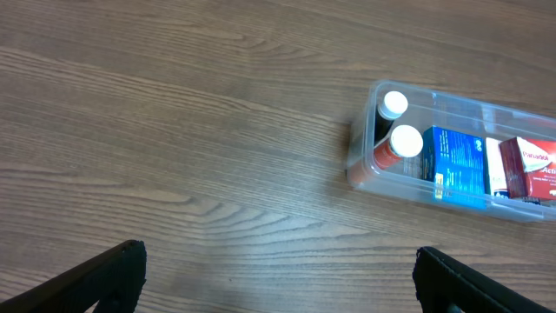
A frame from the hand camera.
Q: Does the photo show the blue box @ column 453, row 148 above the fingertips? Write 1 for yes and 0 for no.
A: 1.
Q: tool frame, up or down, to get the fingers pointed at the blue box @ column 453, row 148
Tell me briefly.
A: It's down in the gripper's frame.
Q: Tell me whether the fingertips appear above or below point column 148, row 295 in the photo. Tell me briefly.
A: In the photo, the fingertips are above point column 148, row 295.
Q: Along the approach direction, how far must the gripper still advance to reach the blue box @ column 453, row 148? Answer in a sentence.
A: The axial distance from the jaws to the blue box @ column 453, row 148 is 310 mm.
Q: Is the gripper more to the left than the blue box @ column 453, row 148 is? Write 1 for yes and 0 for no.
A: 1
